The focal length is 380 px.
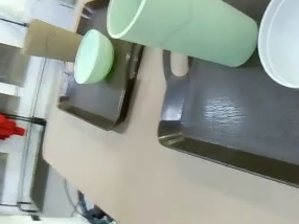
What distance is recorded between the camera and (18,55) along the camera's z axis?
4003mm

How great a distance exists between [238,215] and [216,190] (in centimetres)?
4.9

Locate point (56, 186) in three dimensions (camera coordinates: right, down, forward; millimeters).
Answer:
(-942, 729, 3714)

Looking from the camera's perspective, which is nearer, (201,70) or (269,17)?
(269,17)

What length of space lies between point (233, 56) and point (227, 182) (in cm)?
14.9

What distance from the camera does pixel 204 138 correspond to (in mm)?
490

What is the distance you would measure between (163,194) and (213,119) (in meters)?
0.147

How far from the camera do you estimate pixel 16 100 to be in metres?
4.079

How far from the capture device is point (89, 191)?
791 mm

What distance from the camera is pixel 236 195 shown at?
426 millimetres

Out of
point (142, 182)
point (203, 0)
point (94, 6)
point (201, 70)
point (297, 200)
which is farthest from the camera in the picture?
point (94, 6)

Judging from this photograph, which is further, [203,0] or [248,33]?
[248,33]

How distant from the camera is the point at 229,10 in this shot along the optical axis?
41.3cm

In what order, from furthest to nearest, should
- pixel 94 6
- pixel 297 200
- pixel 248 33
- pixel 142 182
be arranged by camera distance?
1. pixel 94 6
2. pixel 142 182
3. pixel 248 33
4. pixel 297 200

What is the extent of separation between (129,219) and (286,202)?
326mm

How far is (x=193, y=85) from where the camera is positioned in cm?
52.9

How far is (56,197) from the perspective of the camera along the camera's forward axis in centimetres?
369.6

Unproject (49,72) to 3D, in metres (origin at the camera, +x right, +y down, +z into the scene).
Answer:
(-1.132, -0.438, 4.201)

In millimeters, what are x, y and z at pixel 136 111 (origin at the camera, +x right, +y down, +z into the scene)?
(-23, -1, 671)

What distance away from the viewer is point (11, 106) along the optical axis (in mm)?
4070

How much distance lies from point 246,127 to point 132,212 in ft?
0.929

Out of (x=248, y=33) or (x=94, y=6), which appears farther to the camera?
(x=94, y=6)

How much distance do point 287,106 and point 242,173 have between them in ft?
0.312
